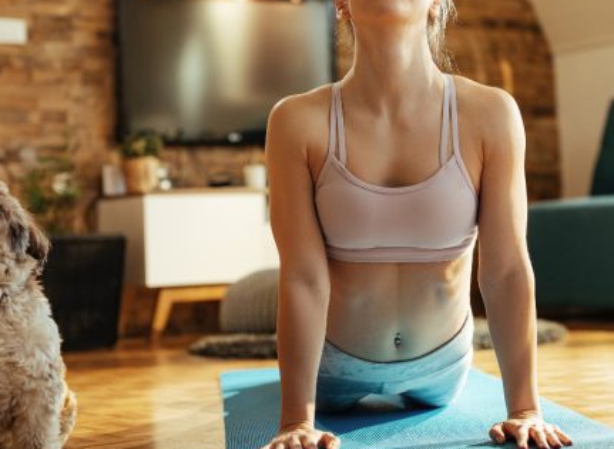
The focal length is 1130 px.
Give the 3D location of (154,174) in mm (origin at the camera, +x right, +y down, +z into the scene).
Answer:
(-708, -231, 5217)

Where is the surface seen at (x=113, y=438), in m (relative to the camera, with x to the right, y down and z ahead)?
(-0.42, 0.46, 2.43)

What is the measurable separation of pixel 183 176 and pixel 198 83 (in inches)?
18.6

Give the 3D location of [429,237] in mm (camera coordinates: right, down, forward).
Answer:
(230, 24, 2141)

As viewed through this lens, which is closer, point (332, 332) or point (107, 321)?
point (332, 332)

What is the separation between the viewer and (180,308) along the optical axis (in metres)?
5.63

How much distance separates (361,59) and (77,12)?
356cm

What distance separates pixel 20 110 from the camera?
17.2 feet

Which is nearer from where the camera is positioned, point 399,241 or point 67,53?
point 399,241

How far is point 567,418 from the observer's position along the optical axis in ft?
7.72

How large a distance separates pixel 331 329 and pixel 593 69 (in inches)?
192

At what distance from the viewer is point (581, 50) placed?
22.4ft

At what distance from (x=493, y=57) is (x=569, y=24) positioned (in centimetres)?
52

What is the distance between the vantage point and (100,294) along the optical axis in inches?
189

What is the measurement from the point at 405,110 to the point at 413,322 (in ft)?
1.42

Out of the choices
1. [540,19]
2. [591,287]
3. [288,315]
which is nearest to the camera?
[288,315]

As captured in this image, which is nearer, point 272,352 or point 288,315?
point 288,315

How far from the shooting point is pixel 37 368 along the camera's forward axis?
1.99 m

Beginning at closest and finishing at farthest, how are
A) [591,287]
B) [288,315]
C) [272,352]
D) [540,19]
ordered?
[288,315] → [272,352] → [591,287] → [540,19]

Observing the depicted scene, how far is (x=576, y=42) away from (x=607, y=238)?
2075 millimetres

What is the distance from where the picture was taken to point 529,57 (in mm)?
6849

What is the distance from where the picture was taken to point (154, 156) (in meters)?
5.30

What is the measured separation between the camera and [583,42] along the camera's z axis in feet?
22.3
